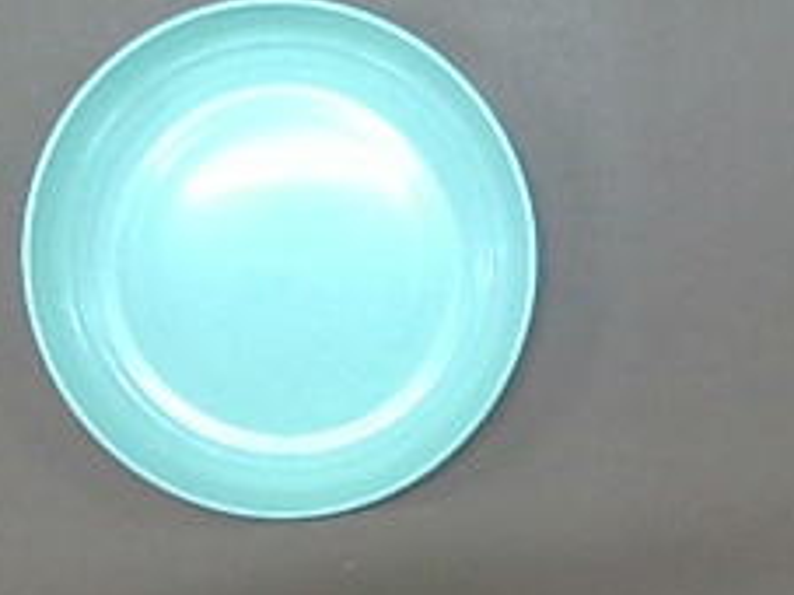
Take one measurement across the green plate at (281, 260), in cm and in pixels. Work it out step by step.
Real span ≈ 19.6 cm
Edge pixels: (22, 259), (536, 259)
Span in the image = 536 − 22 = 514 px
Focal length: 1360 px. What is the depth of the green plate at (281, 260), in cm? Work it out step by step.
Depth = focal length × real span / span in the image = 1360 × 19.6 / 514 = 51.9 cm
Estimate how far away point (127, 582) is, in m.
0.560
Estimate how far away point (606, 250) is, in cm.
53.7
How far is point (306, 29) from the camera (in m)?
0.509
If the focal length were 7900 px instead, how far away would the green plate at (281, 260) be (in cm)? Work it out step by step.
Depth = focal length × real span / span in the image = 7900 × 19.6 / 514 = 301.2 cm
